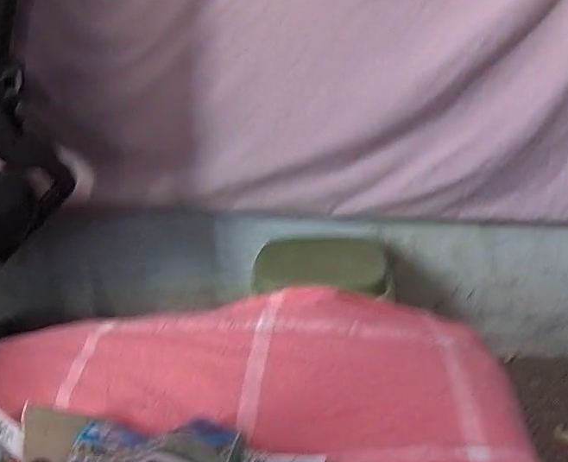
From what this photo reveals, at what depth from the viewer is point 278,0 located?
0.887 metres

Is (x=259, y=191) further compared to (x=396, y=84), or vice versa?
(x=259, y=191)

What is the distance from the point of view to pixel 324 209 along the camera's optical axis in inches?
39.47

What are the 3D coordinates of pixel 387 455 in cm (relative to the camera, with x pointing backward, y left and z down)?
(-19.9, -4.2, 9.1)

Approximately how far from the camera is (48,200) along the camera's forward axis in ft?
2.835

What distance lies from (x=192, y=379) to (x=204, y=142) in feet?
2.548

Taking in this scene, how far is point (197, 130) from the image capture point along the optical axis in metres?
0.986

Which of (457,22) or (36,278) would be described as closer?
(457,22)

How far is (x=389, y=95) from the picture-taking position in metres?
0.899

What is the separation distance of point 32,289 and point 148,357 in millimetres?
1099

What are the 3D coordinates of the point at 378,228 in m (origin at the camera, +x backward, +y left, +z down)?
(-1.032, -0.184, -0.007)

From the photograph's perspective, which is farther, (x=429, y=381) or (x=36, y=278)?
(x=36, y=278)

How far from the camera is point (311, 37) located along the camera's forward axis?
89.9 cm

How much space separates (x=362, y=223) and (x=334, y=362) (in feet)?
2.560

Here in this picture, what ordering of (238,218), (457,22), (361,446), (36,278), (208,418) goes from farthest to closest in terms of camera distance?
(36,278), (238,218), (457,22), (208,418), (361,446)

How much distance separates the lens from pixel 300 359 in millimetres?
267

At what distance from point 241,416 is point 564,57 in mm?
867

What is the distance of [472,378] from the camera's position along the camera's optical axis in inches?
9.90

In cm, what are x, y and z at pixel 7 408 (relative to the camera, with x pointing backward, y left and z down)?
(-25.1, 15.4, 8.9)

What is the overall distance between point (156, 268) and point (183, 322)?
865mm

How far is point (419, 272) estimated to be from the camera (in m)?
1.051

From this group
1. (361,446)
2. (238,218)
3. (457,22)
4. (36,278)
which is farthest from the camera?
(36,278)

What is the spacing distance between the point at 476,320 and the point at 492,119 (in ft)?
1.436
